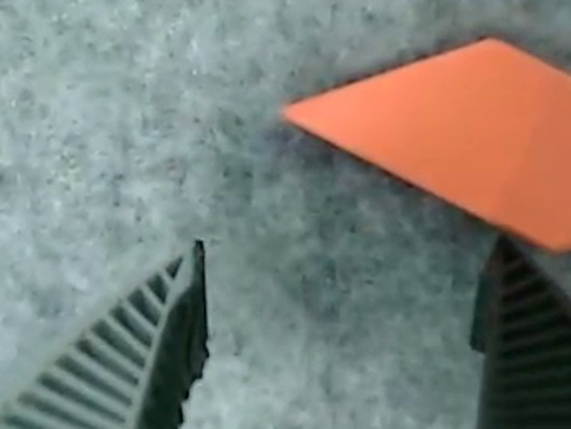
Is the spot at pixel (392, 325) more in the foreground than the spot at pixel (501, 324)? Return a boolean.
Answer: False
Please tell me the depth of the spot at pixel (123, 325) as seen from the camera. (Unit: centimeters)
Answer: Roughly 10.6 centimetres.
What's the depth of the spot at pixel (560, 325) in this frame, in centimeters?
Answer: Looks like 10.1 centimetres.
